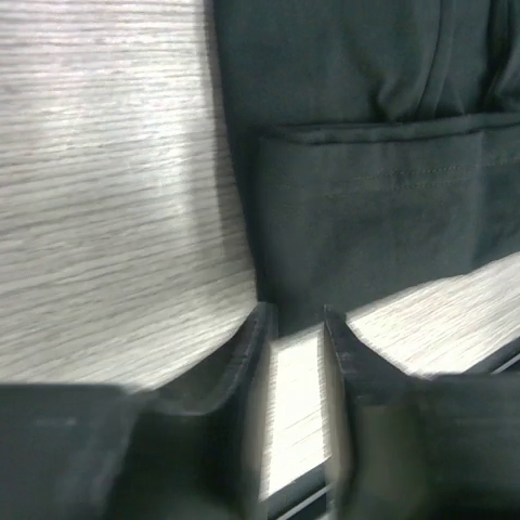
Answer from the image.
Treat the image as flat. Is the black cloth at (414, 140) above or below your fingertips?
Above.
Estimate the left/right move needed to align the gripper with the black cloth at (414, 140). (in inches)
2 inches right.
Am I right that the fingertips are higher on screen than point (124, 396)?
Yes.
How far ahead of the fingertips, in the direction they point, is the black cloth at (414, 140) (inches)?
Approx. 4 inches.
